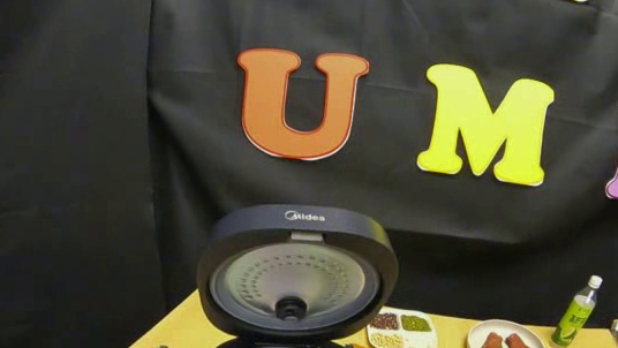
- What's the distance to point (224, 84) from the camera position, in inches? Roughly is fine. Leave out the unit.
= 36
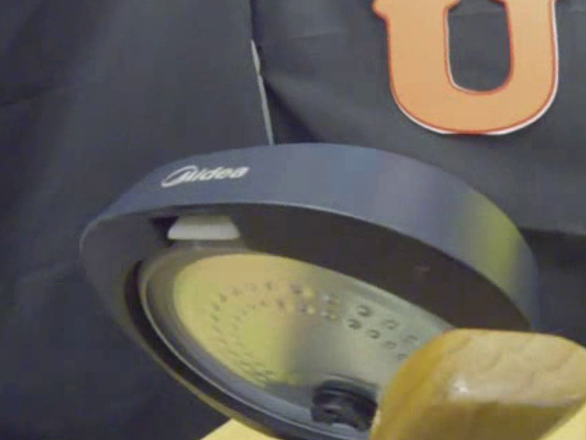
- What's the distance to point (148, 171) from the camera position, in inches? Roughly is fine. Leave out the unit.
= 37
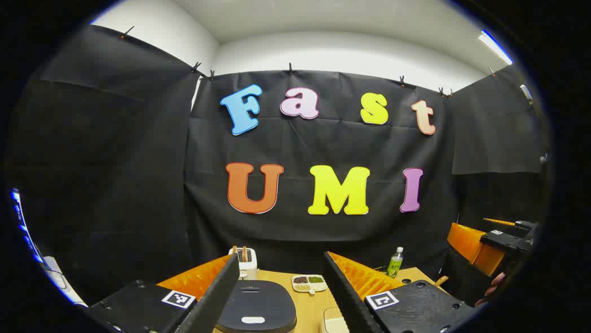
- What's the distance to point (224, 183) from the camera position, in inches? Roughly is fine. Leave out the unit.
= 37
